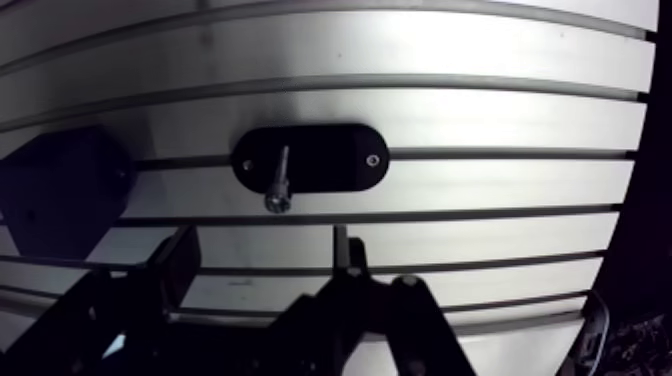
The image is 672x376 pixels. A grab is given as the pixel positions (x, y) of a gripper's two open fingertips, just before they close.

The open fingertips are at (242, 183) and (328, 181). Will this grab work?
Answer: Yes

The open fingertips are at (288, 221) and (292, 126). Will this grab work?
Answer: Yes

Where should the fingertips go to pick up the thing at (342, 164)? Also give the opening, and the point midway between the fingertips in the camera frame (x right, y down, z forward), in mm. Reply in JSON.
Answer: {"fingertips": [[329, 95], [359, 208]], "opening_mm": 83, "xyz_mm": [9, -28, 253]}

